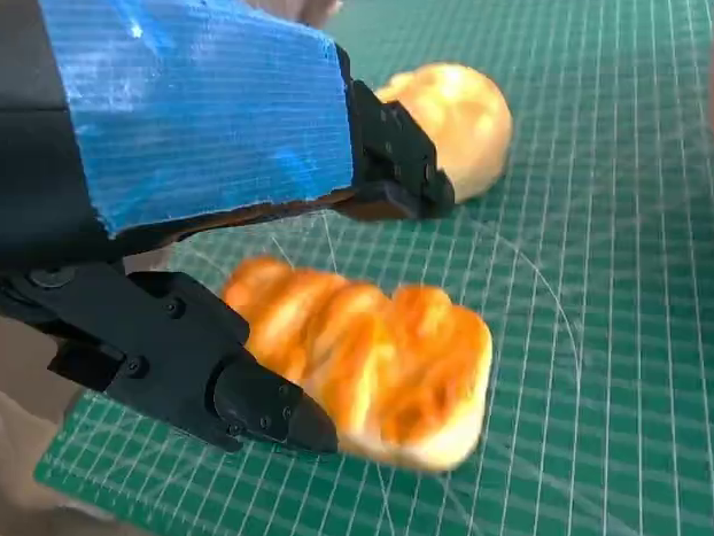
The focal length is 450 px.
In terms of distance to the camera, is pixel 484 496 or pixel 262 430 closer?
pixel 262 430

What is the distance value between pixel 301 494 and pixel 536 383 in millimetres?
97

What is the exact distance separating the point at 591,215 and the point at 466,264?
6.2cm

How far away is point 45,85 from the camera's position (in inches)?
1.94

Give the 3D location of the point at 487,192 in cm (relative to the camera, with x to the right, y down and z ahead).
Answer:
(6.7, -3.9, 23.1)

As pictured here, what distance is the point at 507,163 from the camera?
0.240 m

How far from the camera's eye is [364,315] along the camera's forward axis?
154mm

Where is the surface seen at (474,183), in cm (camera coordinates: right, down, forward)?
(5.7, -4.1, 21.7)

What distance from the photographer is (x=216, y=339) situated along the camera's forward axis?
9.1 cm

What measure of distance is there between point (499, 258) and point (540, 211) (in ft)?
0.111

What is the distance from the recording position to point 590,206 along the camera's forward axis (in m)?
0.211

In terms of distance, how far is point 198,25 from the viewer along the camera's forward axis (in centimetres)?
6.0

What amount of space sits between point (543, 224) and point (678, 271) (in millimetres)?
57

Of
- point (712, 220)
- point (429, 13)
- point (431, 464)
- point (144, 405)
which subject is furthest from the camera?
point (429, 13)

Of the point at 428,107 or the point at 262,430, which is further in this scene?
the point at 428,107

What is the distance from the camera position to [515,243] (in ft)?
0.683

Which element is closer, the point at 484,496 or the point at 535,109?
the point at 484,496

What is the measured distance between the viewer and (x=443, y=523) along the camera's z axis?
0.149m

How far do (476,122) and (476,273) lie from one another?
0.068m

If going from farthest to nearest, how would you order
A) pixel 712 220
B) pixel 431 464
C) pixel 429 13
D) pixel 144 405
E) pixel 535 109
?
1. pixel 429 13
2. pixel 535 109
3. pixel 712 220
4. pixel 431 464
5. pixel 144 405

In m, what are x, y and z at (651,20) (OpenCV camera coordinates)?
(0.186, -0.156, 0.284)

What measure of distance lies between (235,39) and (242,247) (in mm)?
191

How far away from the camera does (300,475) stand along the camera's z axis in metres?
0.169
